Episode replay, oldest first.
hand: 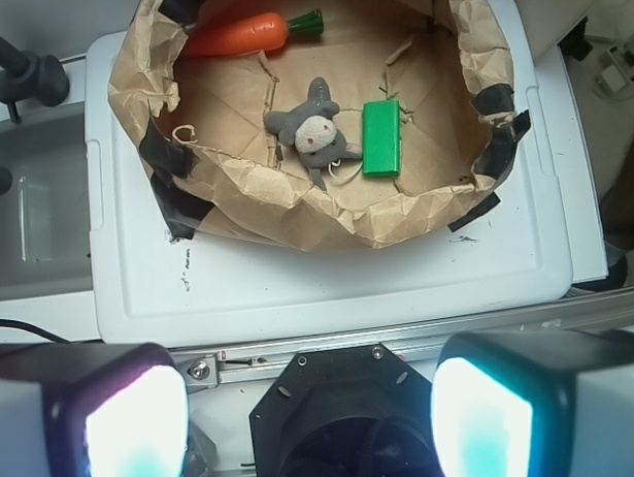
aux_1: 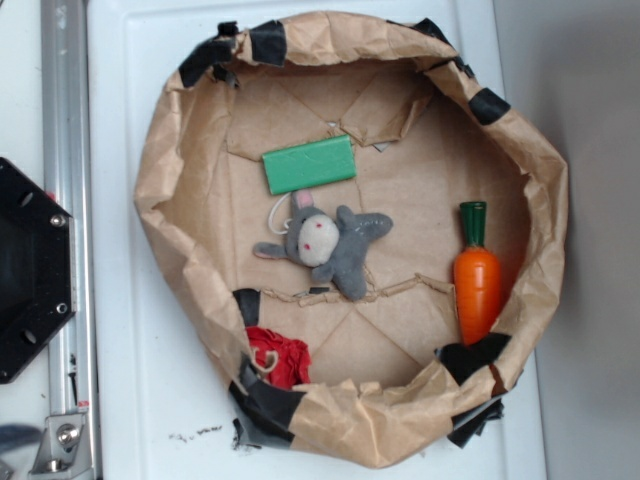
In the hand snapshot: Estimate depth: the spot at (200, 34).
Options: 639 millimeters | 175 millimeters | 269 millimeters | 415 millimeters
269 millimeters
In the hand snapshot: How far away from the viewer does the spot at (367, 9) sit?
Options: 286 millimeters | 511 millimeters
286 millimeters
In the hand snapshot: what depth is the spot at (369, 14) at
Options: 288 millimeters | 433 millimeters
288 millimeters
